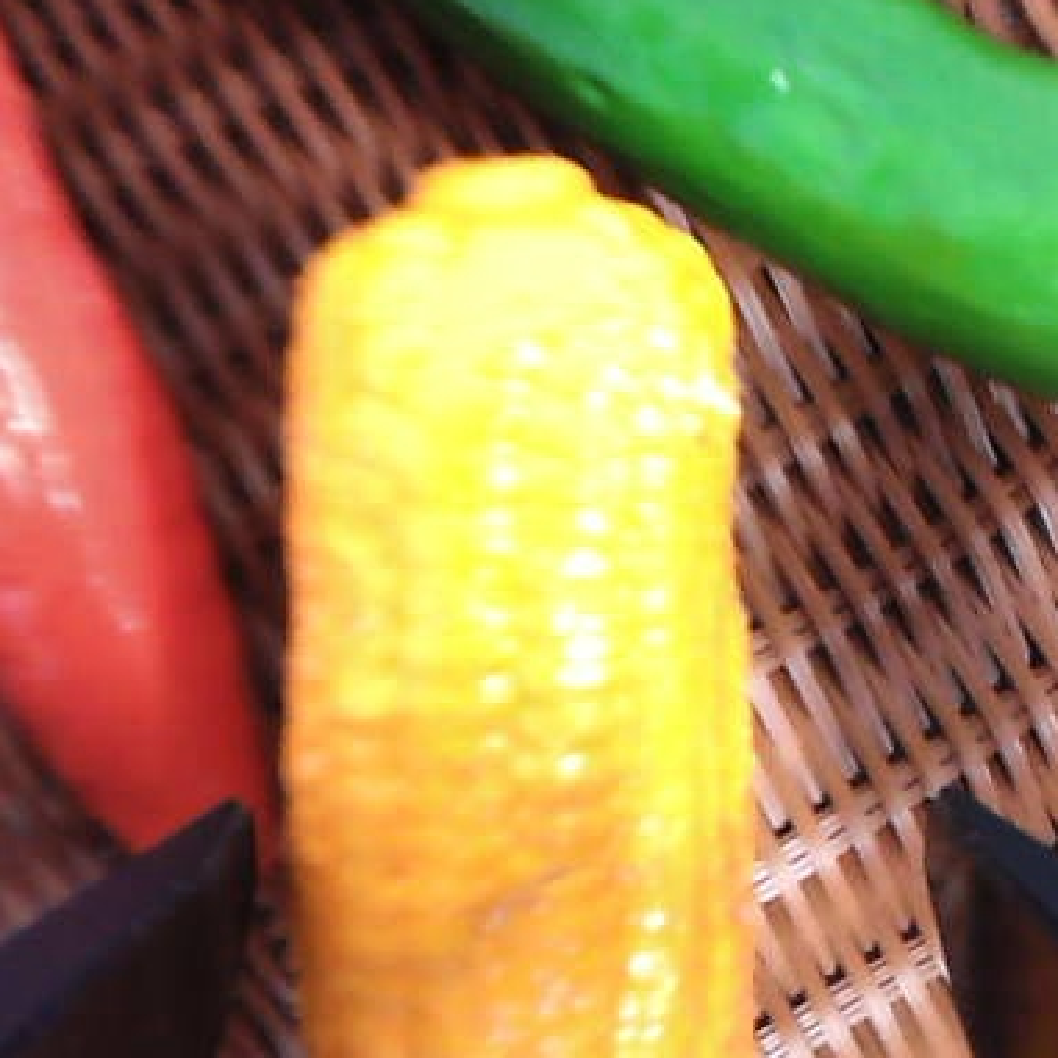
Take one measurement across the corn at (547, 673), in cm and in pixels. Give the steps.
Actual size ≈ 4.5 cm
Edges: (286, 676), (747, 672)
Size in the image = √((747 − 286)² + (676 − 672)²) = 461 px
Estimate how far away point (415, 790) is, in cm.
11.1
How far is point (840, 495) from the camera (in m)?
0.162
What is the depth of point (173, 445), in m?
0.138
